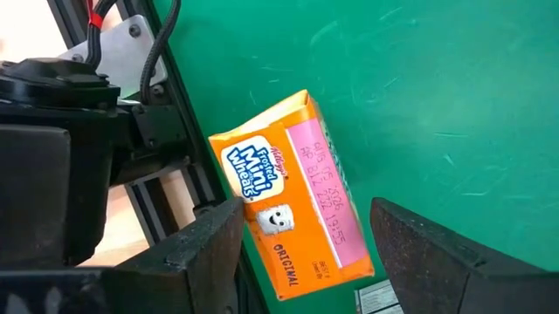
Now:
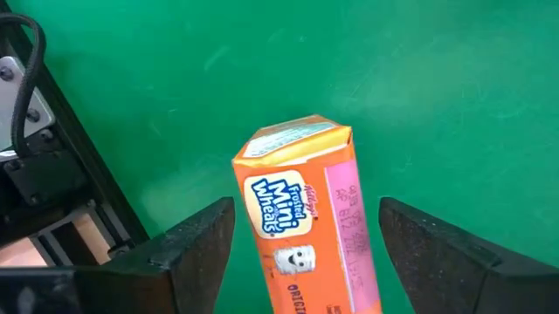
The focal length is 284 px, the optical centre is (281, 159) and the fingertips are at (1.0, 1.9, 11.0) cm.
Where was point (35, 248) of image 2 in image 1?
[128, 196]
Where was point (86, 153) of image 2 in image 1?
[186, 112]
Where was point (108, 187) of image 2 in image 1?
[200, 148]
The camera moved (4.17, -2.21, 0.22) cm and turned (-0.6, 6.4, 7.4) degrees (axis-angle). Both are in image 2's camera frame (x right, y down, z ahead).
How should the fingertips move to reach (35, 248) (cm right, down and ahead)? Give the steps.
In image 1: (128, 196)
Lens distortion: small
Corrected for the turn = (128, 196) rotated by (0.6, -6.4, -7.4) degrees = (91, 218)
Parallax in x = 91 - 35 = 56 px
Pixels from centre = 91 - 281 = -190 px
Depth = (focal length * move right - pixels from centre * move ahead) / parallax = (284 * 4.17 - (-190) * 0.22) / 56 = (1184.28 - (-41.8)) / 56 = 1226.08 / 56 = 21.9 cm
Right of the camera ~ -19.3 cm
Down from the camera ~ 6.9 cm
From the fingertips = (right, down, depth) - fingertips = (-19.3, 6.9, 21.9) - (1.0, 1.9, 11.0) = (-20.3, 5.0, 10.9) cm
Between the fingers? no
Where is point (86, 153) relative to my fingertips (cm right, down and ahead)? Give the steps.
In image 1: (186, 112)
Lens distortion: small
Corrected for the turn = (186, 112) rotated by (0.6, -6.4, -7.4) degrees = (143, 122)
Parallax in x = 143 - 86 = 57 px
Pixels from centre = 143 - 281 = -138 px
Depth = (focal length * move right - pixels from centre * move ahead) / parallax = (284 * 4.17 - (-138) * 0.22) / 57 = (1184.28 - (-30.36)) / 57 = 1214.64 / 57 = 21.3 cm
Right of the camera ~ -14.9 cm
Down from the camera ~ -0.5 cm
From the fingertips = (right, down, depth) - fingertips = (-14.9, -0.5, 21.3) - (1.0, 1.9, 11.0) = (-15.9, -2.4, 10.3) cm
Between the fingers? no
